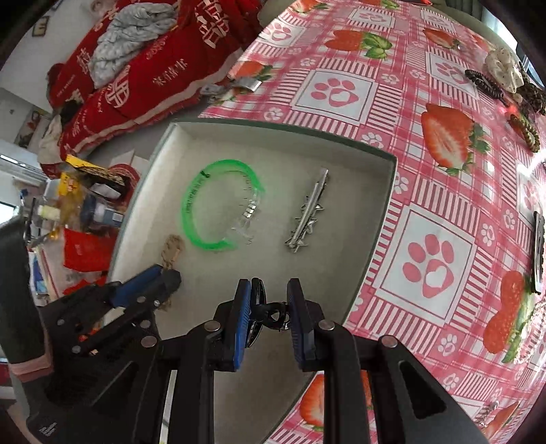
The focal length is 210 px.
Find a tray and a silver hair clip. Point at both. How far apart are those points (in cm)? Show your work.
Tray: pixel (253, 398), depth ≈ 13.5 cm
Silver hair clip: pixel (307, 221), depth ≈ 14.4 cm
Gap in the image plane ≈ 15.1 cm
Depth gap = 14.4 - 13.5 = 0.9 cm
Straight-line distance = √(gap in the image plane² + depth gap²) = √(15.1² + 0.9²) = 15.1 cm
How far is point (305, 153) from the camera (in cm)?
14.8
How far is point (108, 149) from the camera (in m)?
1.287
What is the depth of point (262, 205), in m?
0.160
